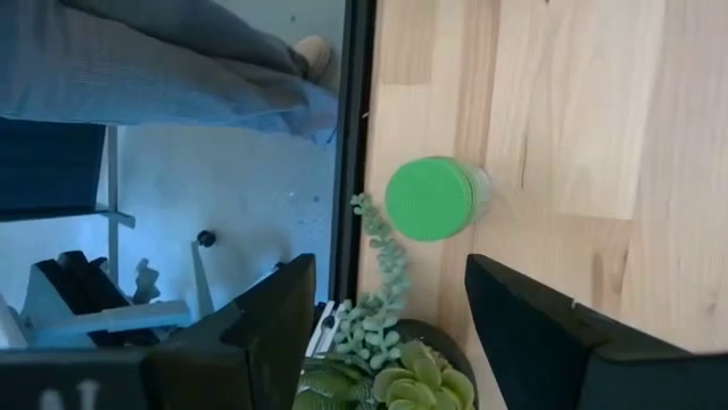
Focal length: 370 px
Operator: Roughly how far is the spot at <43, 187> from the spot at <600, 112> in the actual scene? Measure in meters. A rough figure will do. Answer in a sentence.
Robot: That's roughly 1.86 metres.
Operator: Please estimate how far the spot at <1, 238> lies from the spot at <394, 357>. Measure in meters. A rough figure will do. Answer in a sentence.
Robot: I'd say 3.14 metres.
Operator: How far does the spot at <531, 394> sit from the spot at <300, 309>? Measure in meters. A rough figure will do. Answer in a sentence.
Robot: It's about 0.05 metres.
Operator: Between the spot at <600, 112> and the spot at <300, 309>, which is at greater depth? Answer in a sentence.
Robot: The spot at <600, 112>, it's more distant.
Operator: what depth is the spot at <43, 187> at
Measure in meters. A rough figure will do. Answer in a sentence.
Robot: Its depth is about 1.44 metres.
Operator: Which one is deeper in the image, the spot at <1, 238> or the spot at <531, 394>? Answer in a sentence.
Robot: That would be the spot at <1, 238>.
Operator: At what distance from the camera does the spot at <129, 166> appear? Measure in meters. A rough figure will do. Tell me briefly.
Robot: Estimated at 1.75 metres.
